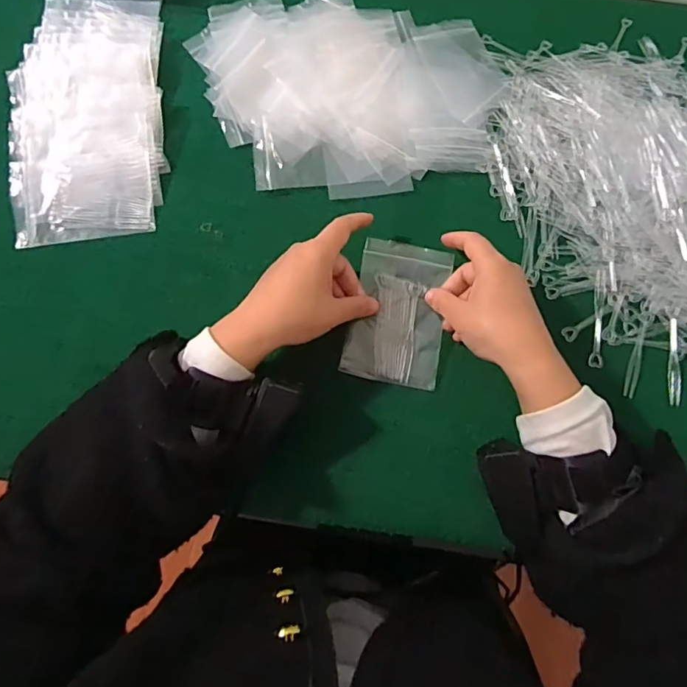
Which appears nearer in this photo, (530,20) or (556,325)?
(556,325)

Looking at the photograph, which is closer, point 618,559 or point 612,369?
point 618,559

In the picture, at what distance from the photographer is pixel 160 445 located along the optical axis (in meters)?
0.342

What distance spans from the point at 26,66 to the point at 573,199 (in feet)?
1.787

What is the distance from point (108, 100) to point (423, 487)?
45.5cm

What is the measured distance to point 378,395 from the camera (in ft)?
1.372

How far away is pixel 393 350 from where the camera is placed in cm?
42.1

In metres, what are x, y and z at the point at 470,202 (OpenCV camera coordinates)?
(0.123, -0.136, 0.452)

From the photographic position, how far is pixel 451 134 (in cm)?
46.1

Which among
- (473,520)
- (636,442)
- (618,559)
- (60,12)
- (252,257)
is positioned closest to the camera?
(618,559)

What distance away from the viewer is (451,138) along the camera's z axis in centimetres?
45.9

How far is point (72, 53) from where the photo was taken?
482 mm

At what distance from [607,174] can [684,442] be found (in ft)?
0.795

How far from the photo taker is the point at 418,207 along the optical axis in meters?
0.450

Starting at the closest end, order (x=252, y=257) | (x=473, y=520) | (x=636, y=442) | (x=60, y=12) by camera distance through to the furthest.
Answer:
(x=636, y=442), (x=473, y=520), (x=252, y=257), (x=60, y=12)

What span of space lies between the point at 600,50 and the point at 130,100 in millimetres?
499

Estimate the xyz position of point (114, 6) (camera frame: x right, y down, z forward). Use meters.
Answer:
(-0.251, -0.369, 0.512)

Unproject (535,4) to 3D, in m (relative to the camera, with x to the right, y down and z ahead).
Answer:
(0.230, -0.403, 0.520)

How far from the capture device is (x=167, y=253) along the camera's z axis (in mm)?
455

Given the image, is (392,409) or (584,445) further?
(392,409)

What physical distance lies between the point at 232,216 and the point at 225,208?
0.011 metres

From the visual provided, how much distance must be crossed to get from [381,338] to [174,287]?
0.189 meters

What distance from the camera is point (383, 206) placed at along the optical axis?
45.2 cm
